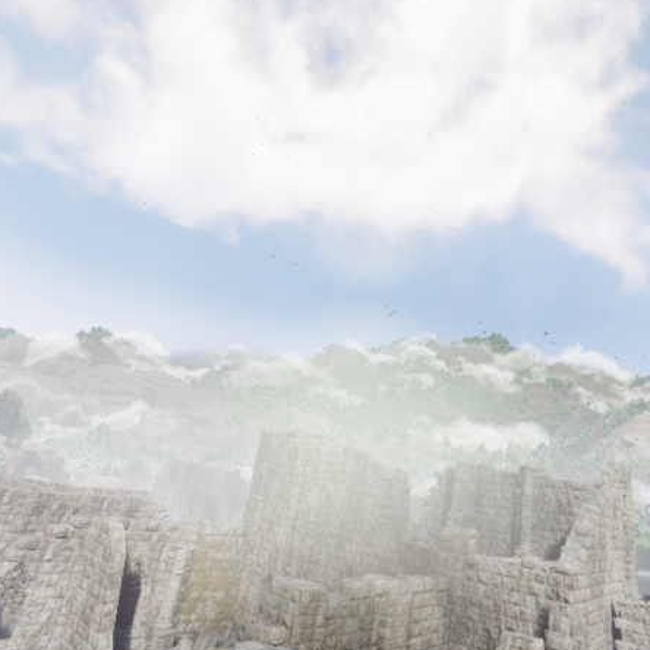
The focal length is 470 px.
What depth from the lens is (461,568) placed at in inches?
821

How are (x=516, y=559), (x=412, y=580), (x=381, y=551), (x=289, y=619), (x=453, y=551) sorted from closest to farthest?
(x=289, y=619)
(x=412, y=580)
(x=516, y=559)
(x=453, y=551)
(x=381, y=551)

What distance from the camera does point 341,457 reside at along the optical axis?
2814cm

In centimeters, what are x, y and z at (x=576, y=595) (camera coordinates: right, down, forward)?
(991, 1066, 1800)

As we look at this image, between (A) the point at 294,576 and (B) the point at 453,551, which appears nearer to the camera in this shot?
(B) the point at 453,551

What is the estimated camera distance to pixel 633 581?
23.9m

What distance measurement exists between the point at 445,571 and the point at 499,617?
275cm

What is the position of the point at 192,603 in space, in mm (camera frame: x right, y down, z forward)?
(-7011, 15436, 27506)

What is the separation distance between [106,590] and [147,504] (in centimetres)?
897

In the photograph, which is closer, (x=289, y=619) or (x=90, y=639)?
(x=289, y=619)

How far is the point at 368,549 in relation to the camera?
24816mm

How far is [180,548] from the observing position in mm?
26967

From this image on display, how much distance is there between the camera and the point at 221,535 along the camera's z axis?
95.8ft

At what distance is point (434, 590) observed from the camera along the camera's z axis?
1971cm

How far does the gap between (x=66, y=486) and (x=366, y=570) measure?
23.8 meters

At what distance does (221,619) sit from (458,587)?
15.2 metres

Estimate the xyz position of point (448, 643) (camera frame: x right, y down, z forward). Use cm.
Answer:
(536, 1351, 2007)

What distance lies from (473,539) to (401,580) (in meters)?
5.43

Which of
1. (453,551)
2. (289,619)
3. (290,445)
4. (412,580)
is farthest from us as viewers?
(290,445)

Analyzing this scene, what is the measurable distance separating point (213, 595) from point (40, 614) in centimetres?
893

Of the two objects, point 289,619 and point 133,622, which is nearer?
point 289,619

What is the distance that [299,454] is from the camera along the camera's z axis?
30579 millimetres

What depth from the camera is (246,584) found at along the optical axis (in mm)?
29866
